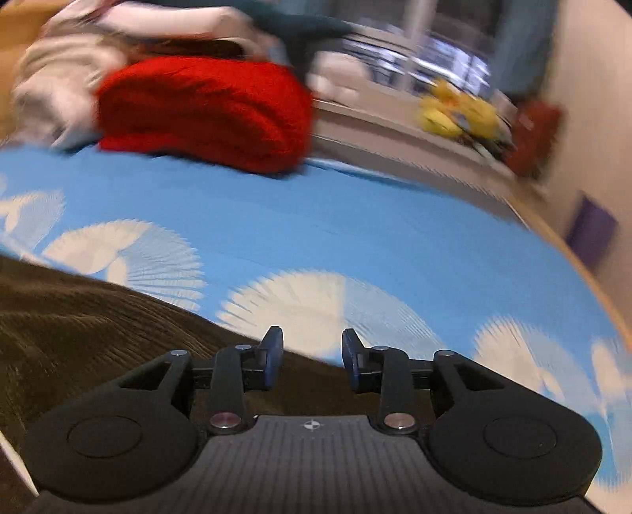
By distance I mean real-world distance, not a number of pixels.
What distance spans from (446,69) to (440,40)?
0.21m

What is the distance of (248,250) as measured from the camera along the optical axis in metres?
0.40

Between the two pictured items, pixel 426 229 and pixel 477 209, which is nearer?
pixel 426 229

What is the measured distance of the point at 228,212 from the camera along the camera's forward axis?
0.47 meters

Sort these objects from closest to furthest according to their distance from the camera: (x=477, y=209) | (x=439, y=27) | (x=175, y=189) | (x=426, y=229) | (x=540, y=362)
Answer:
(x=540, y=362)
(x=175, y=189)
(x=426, y=229)
(x=477, y=209)
(x=439, y=27)

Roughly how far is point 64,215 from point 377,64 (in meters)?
1.89

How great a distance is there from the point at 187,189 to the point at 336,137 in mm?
720

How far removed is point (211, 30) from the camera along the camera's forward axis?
0.52 m

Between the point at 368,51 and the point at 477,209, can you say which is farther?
the point at 368,51

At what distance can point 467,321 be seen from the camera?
0.37 meters

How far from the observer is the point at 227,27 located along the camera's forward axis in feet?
1.79

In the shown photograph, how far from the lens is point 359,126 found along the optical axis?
1.01 meters

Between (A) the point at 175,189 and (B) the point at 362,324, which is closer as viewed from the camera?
(B) the point at 362,324

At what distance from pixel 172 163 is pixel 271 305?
48.4 centimetres

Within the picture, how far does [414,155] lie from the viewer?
40.55 inches

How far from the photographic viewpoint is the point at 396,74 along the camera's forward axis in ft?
5.15

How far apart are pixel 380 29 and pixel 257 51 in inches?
54.67

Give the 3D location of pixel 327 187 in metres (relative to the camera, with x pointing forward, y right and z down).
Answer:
(0.649, 0.029, -0.176)

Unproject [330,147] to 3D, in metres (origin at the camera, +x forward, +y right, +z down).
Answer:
(0.943, 0.053, -0.398)

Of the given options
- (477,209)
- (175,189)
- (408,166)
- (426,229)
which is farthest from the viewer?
(408,166)

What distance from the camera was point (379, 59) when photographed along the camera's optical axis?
1.53 m

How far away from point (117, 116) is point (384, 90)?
5.240 ft

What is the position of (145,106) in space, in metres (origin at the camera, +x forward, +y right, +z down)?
(0.539, -0.395, -0.373)
